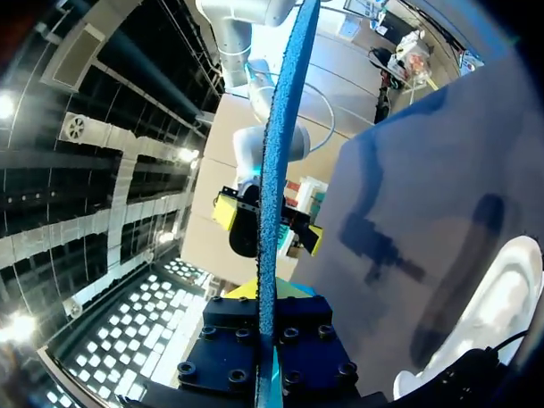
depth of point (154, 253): 6.79m
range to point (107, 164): 3.76m
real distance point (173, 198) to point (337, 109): 7.03m
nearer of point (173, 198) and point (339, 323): point (339, 323)
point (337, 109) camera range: 1.92m
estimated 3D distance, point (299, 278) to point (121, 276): 7.58m
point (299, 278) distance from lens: 0.81m
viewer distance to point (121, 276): 5.08m
